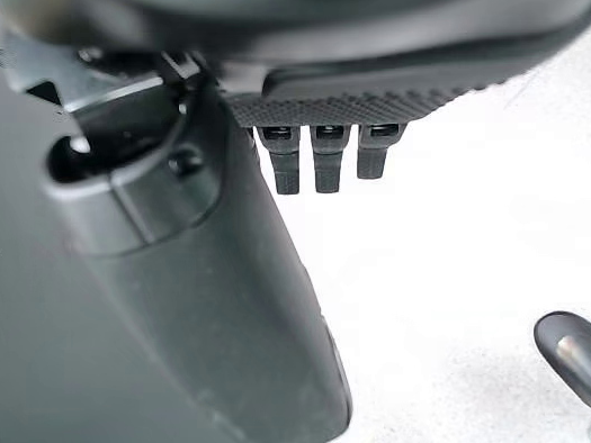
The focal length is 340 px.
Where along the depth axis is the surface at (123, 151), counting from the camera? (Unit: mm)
It's roughly 53 millimeters from the lens.
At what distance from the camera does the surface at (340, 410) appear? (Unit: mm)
About 83 millimeters from the camera.
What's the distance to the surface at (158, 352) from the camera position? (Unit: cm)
Roughly 5.9 centimeters.
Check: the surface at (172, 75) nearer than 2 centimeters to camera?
no
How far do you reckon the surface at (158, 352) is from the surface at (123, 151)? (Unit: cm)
roughly 3.5 centimeters
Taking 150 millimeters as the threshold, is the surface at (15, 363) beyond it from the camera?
yes
